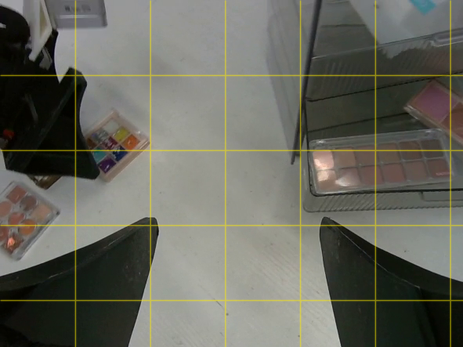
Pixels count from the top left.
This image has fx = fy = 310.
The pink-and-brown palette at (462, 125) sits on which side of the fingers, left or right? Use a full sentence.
In the photo, the pink-and-brown palette at (462, 125) is found to the right of the gripper.
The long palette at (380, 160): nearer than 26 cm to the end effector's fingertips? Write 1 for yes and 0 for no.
1
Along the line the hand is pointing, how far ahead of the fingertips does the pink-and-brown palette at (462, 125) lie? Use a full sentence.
Along the tool axis, the pink-and-brown palette at (462, 125) sits beyond the tool tip by 15.6 cm.
